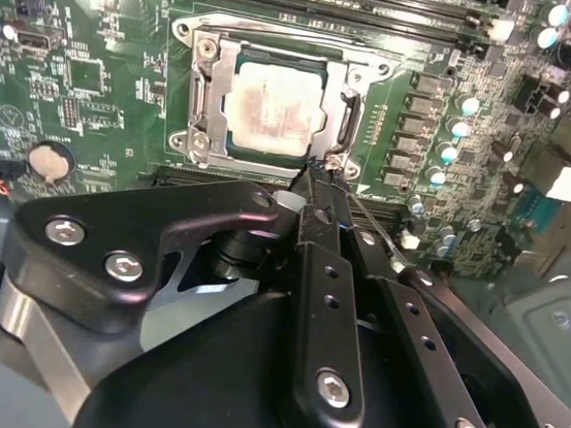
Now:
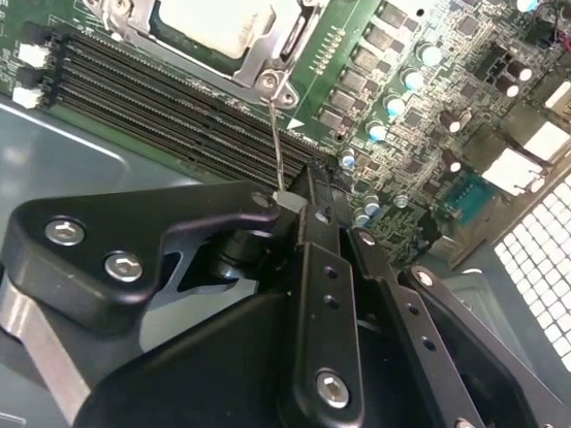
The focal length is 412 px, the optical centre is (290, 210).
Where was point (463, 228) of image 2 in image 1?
[540, 237]
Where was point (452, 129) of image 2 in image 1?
[506, 159]
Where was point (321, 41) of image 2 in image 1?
[369, 119]
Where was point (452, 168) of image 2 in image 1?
[516, 190]
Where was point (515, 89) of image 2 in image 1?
[557, 111]
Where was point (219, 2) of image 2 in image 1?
[278, 119]
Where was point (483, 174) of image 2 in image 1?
[547, 194]
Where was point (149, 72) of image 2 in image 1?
hidden
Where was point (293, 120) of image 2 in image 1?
[360, 185]
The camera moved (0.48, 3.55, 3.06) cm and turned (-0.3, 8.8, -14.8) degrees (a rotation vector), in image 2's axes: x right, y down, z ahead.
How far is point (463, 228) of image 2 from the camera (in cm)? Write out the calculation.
Match in image 1: (540, 237)
Lens distortion: small
With the camera's turn undone = (540, 237) rotated by (0.3, -8.8, 14.8) degrees = (447, 284)
Disparity in y = 284 - 228 = 56 px
Pixels from centre = 284 - 210 = 74 px
Depth = (focal length * move down - pixels from centre * move ahead) / disparity = (412 * 3.55 - 74 * 3.06) / 56 = (1462.6 - 226.44) / 56 = 1236.16 / 56 = 22.1 cm
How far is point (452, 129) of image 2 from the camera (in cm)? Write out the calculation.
Match in image 1: (506, 159)
Lens distortion: small
With the camera's turn undone = (506, 159) rotated by (0.3, -8.8, 14.8) degrees = (437, 206)
Disparity in y = 206 - 129 = 77 px
Pixels from centre = 206 - 210 = -4 px
Depth = (focal length * move down - pixels from centre * move ahead) / disparity = (412 * 3.55 - (-4) * 3.06) / 77 = (1462.6 - (-12.24)) / 77 = 1474.84 / 77 = 19.2 cm
